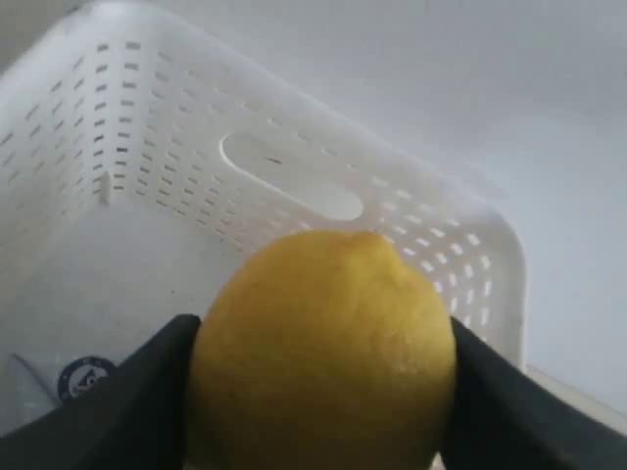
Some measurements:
the point at x=406, y=383 distance from lens - 3.2 in
the point at x=16, y=146 distance from lens - 4.6 in
the point at x=141, y=252 distance from lens - 7.5 in
the lemon near x=323, y=353 distance from lens - 3.1 in
the point at x=516, y=389 distance from lens - 3.3 in
the point at x=488, y=114 distance from lens - 12.1 in
the point at x=329, y=263 distance to camera - 3.5 in
measured depth of the point at x=399, y=221 - 6.5 in
